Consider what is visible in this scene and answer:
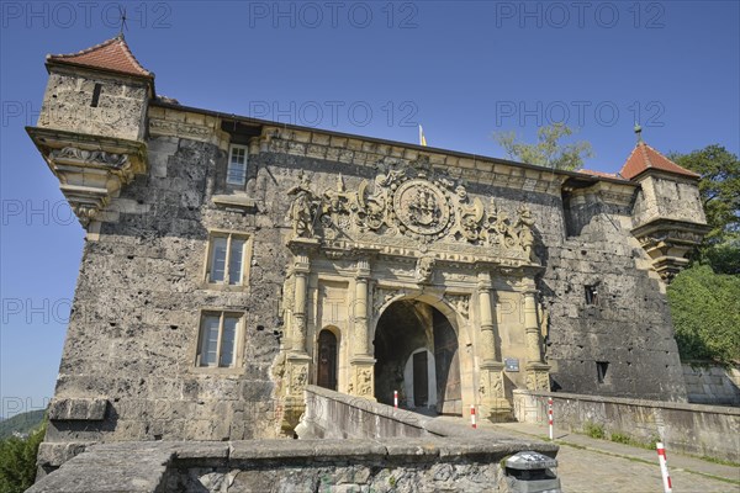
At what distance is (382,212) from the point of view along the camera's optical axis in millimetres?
13562

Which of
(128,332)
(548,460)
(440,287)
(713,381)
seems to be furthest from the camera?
(713,381)

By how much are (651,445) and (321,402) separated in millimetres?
5965

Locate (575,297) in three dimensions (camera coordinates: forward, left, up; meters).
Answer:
(14.94, -6.32, -1.58)

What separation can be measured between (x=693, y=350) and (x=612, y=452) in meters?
14.2

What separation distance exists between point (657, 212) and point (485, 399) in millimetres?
8601

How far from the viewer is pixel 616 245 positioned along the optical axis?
632 inches

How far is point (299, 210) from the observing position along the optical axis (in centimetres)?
1238

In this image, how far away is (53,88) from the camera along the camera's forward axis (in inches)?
446

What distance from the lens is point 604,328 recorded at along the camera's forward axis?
1487cm

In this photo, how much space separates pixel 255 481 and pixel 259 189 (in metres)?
9.93

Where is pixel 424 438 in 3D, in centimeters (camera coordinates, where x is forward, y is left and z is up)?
(499, -56, -197)

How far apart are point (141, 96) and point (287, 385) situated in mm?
7826

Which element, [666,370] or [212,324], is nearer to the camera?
[212,324]

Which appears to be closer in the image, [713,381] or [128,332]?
[128,332]

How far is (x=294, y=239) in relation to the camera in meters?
12.0

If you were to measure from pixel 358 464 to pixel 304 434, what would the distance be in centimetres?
683

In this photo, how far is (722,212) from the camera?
25.1 m

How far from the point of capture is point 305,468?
13.1 ft

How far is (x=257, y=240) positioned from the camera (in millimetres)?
12453

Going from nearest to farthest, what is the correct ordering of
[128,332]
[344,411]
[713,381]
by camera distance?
[344,411] → [128,332] → [713,381]

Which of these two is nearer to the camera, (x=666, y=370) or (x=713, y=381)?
(x=666, y=370)

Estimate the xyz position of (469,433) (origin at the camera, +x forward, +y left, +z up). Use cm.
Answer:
(508, -104, -196)
